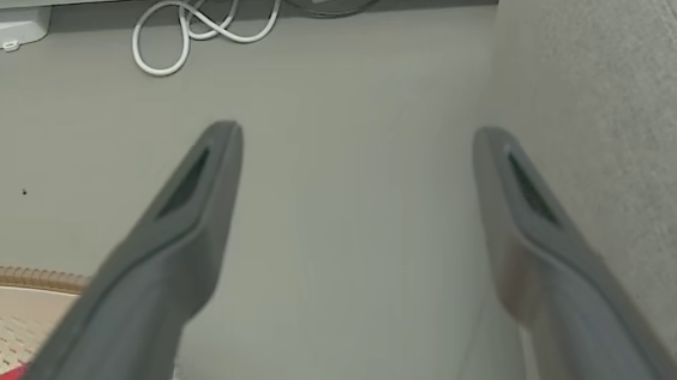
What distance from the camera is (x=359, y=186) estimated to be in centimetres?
60.5

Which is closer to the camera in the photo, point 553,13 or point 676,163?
point 676,163

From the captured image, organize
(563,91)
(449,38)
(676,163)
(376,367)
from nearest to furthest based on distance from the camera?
1. (676,163)
2. (563,91)
3. (376,367)
4. (449,38)

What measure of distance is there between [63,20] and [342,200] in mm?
533

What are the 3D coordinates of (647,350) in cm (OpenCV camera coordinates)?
(3.5, 1.8, 6.6)

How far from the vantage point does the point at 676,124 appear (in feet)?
0.67

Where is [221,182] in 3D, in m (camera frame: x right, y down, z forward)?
(-0.019, -0.001, 0.094)

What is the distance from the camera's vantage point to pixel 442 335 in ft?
1.66

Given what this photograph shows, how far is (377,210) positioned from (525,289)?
1.654 ft

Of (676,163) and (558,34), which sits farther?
(558,34)

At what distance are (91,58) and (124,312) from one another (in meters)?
0.79

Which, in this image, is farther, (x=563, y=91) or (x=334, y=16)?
(x=334, y=16)

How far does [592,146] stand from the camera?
0.807 ft

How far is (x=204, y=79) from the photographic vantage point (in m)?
0.73

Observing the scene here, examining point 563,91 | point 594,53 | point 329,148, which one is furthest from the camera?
point 329,148

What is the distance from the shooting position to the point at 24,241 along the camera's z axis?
0.60 meters

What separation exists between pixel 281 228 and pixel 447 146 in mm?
196

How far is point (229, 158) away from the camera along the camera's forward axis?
0.10m

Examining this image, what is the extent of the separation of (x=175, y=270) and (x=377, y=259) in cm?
48.0

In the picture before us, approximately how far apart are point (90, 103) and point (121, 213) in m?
0.19

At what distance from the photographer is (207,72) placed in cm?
73.5

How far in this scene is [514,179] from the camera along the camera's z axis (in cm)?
8.9

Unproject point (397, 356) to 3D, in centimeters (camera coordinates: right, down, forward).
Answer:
(4.9, 13.6, 49.9)
